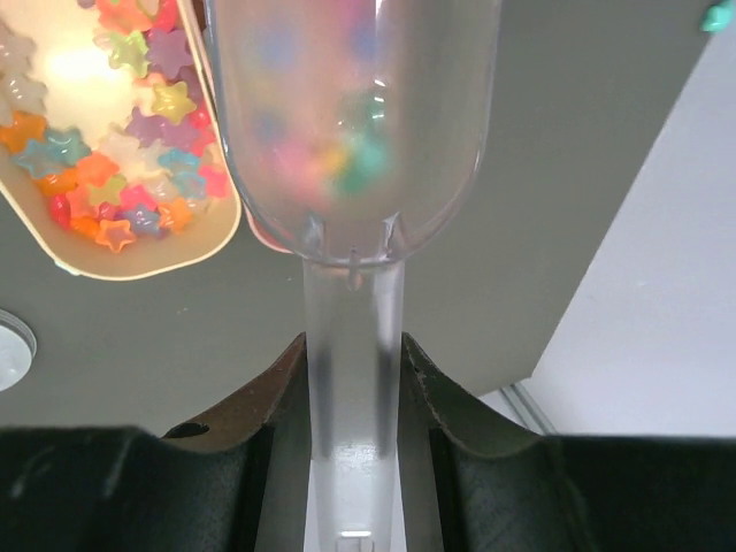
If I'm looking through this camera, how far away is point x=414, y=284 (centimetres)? 44.4 cm
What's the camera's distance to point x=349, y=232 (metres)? 0.107 m
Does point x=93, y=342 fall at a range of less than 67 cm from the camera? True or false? true
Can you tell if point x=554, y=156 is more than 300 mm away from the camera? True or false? true
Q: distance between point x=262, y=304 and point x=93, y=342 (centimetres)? 12.8 cm
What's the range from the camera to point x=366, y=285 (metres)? 0.111 m
